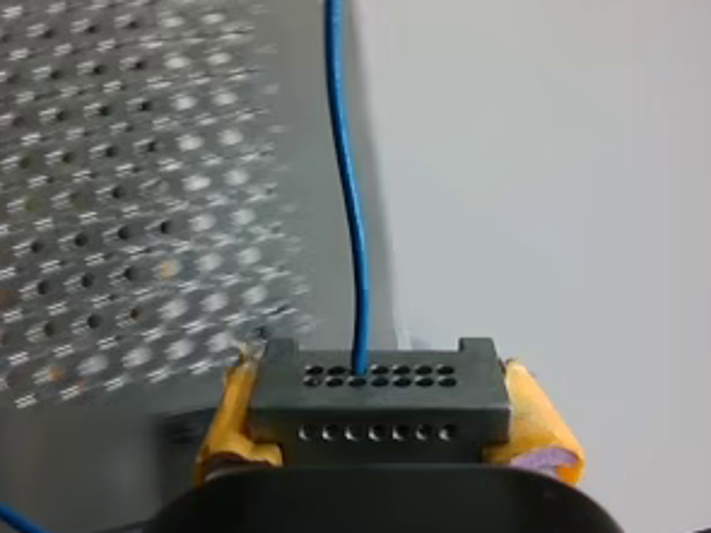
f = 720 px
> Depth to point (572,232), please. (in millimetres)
About 406 mm
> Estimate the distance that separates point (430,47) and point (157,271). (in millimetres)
About 184 mm
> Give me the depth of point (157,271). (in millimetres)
About 356 mm
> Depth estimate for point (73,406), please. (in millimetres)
About 346 mm
